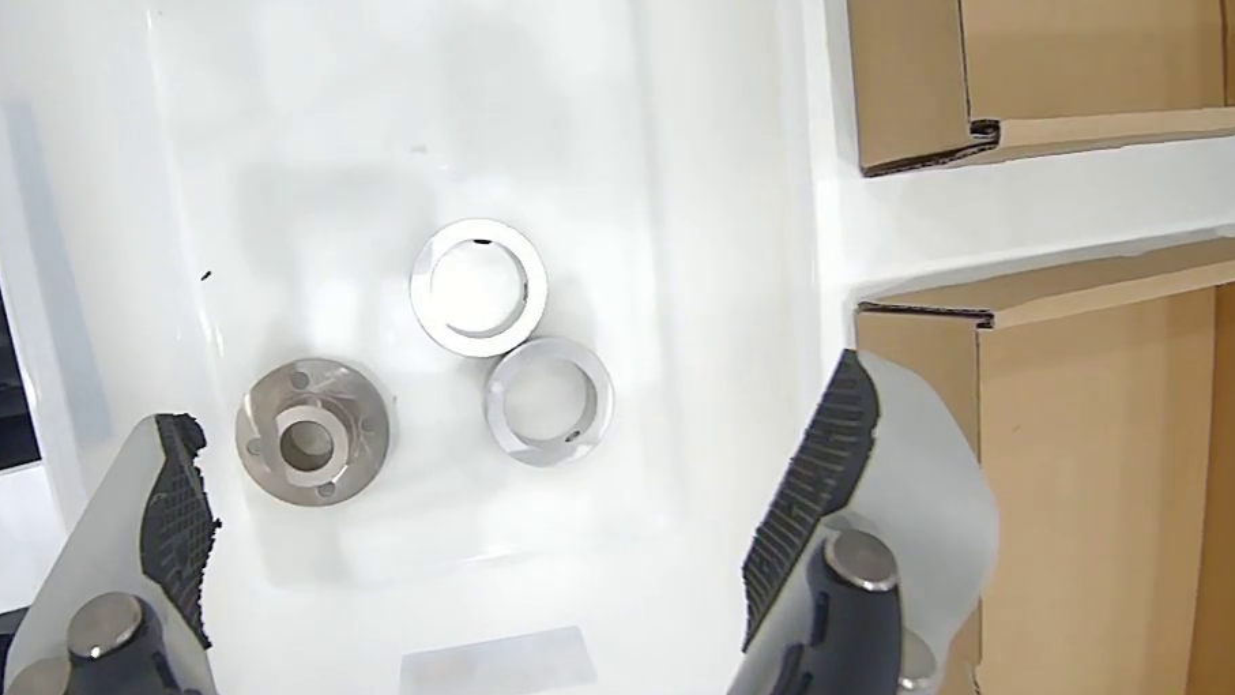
(1) Would you be wrong to say the flanged hub is in neither the centre nor the left of the picture? Return JSON.
Solution: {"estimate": "yes"}
(2) To group a napkin with the flanged hub, which side of the photo, right or left, should it be placed on? Return JSON.
Solution: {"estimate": "left"}
